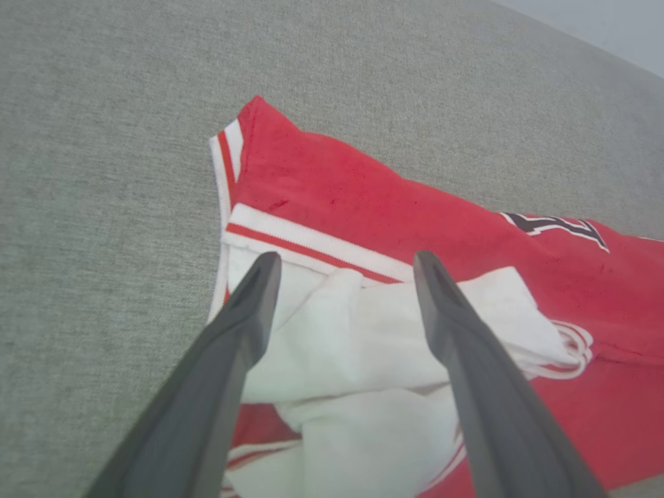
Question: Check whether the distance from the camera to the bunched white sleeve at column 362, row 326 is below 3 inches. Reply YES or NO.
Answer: NO

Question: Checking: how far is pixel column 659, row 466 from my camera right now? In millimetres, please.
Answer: 168 millimetres from the camera.

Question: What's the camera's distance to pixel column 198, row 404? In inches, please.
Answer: Its depth is about 2.5 inches.

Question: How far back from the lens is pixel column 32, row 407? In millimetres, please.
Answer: Depth: 120 millimetres.

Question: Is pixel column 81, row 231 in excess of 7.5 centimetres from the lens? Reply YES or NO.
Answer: YES

